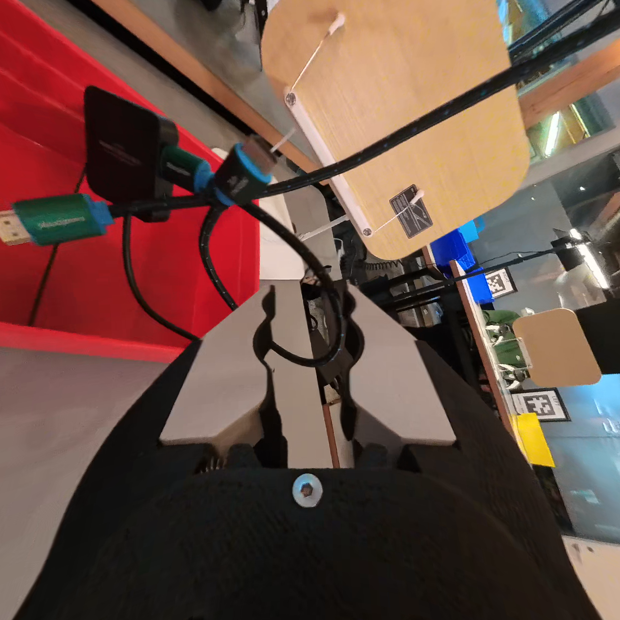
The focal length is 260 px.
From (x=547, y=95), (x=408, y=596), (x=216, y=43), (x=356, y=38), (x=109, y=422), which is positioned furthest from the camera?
(x=547, y=95)

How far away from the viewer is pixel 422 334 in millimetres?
1747

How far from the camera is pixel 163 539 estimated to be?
0.044m

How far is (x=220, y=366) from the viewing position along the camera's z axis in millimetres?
84

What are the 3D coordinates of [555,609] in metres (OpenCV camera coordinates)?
(0.036, 0.044, 0.038)

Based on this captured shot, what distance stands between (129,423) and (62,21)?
0.476m

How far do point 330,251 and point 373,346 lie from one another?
57.7 centimetres

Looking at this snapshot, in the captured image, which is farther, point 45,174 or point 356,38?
point 356,38

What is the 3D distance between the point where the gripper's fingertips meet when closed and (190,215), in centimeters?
25.4

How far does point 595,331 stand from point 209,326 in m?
1.554

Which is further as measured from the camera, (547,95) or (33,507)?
(547,95)

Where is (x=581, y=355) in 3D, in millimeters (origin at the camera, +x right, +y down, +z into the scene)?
(1185, 200, 1137)

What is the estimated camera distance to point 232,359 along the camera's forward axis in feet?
0.281

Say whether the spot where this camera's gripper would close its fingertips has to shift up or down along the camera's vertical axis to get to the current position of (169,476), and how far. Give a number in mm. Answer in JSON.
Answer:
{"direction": "down", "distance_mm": 49}

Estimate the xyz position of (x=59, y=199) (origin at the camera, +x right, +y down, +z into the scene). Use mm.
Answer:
(-110, -49, 115)

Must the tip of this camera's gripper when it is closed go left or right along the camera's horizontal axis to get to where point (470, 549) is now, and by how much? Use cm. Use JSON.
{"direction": "right", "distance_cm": 2.7}

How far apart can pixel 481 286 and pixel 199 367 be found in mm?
1930

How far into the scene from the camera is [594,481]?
2626 millimetres

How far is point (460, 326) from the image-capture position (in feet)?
4.825

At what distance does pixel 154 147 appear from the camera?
125 millimetres

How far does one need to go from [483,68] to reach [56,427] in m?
0.546

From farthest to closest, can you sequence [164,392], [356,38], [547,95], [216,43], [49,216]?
[547,95]
[216,43]
[356,38]
[49,216]
[164,392]

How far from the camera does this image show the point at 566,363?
117.2cm

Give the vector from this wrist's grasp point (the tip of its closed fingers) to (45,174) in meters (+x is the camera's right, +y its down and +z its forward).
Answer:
(-0.239, -0.110, 0.082)

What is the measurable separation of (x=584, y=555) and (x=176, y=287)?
449.0 cm

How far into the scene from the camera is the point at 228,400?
72 millimetres

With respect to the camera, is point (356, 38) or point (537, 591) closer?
point (537, 591)
